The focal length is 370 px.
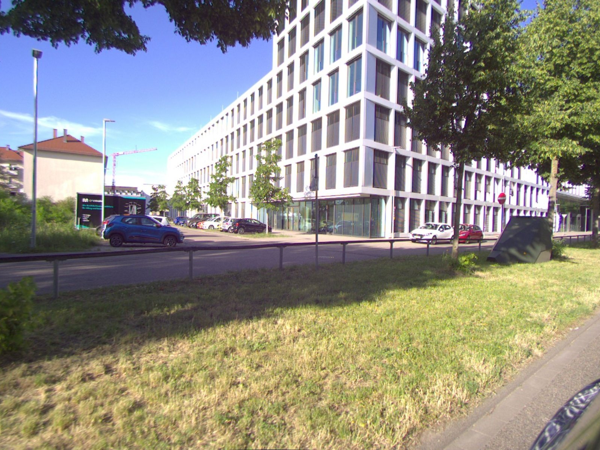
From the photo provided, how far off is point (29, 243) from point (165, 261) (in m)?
6.27

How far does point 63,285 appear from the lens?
709 cm

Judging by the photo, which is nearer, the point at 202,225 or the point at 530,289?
the point at 530,289

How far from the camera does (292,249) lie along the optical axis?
53.7 feet

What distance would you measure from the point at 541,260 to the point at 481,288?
796 cm

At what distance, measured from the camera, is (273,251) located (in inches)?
607

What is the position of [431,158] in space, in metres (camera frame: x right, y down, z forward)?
(11.94, -5.88, 34.78)

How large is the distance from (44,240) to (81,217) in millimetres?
9107

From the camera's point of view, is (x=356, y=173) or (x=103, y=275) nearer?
(x=103, y=275)

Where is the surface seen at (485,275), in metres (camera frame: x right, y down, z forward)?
(4.46, 1.16, 9.33)

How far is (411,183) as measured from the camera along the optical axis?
1279 inches

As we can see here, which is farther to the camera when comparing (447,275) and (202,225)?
(202,225)

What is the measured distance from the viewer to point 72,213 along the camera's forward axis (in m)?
23.1

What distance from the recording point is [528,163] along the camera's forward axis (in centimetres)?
1927

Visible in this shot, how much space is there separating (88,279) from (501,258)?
12.7 metres

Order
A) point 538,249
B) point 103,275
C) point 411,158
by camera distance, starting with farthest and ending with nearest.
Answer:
point 411,158
point 538,249
point 103,275

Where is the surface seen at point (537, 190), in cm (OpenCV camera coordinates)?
(3455, -481, 5687)

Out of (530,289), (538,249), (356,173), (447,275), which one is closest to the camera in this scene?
(530,289)

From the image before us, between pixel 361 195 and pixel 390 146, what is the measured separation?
14.5 ft

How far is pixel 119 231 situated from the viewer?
654 inches

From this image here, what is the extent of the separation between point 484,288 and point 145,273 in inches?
294

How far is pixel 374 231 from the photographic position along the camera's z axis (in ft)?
97.4

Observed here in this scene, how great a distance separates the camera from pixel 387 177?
30475mm
